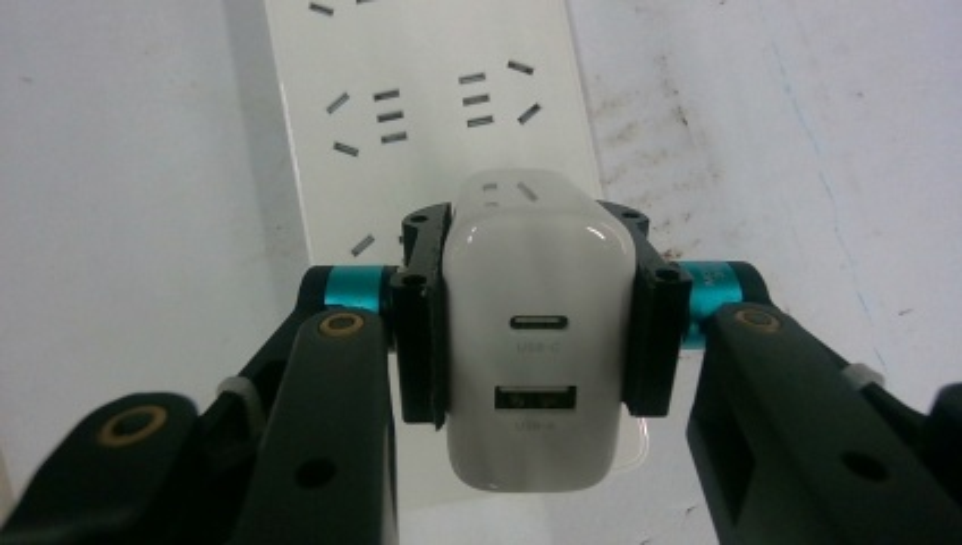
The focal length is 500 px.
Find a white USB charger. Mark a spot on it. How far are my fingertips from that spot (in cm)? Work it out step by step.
Where the fingertips would meet: pixel (519, 300), depth ~ 11.2 cm
White USB charger: pixel (538, 341), depth ~ 8.5 cm
Forward = object depth - fingertip depth = 8.5 - 11.2 = -2.7 cm
Right of the fingertips ~ 0.1 cm
Down from the fingertips ~ 0.6 cm
Distance = sqrt(forward**2 + right**2 + down**2) = sqrt((-2.7)**2 + 0.1**2 + 0.6**2) = 2.8 cm
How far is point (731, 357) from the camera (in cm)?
6.8
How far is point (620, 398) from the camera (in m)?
0.092
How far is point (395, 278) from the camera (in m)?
0.083
